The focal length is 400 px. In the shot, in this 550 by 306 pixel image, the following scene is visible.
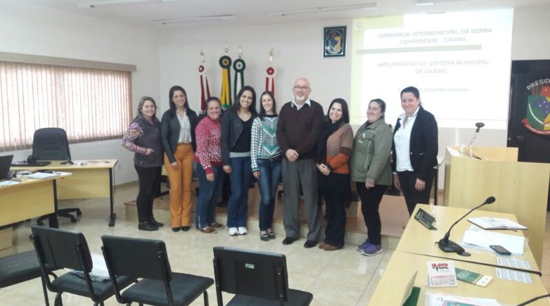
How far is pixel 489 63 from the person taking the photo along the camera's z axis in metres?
5.14

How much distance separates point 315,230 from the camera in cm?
379

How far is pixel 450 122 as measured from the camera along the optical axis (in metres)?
5.40

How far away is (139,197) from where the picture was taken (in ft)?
14.0

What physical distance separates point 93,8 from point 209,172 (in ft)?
9.74

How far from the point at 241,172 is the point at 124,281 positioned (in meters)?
1.91

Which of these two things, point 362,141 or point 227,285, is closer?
point 227,285

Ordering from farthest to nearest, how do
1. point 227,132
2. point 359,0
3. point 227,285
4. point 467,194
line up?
point 359,0 → point 227,132 → point 467,194 → point 227,285

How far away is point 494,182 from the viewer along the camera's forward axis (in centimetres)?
248

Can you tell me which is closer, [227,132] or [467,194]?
[467,194]

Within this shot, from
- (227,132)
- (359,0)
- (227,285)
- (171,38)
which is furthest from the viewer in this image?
(171,38)

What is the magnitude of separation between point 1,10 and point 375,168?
14.9ft

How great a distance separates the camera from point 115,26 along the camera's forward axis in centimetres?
608

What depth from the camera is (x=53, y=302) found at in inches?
108

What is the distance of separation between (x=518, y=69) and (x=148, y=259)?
16.6 ft

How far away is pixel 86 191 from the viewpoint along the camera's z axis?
4.45 metres

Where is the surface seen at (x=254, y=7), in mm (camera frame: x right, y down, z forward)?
(-260, -1867, 5156)

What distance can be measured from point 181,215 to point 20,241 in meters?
1.57

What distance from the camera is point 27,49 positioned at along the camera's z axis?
4.92 m

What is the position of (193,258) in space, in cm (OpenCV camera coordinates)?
(-72, 93, 353)

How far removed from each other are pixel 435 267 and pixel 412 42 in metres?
4.43

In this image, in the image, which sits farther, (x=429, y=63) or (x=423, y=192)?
(x=429, y=63)

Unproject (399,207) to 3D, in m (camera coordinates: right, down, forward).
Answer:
(1.44, 0.63, 4.68)
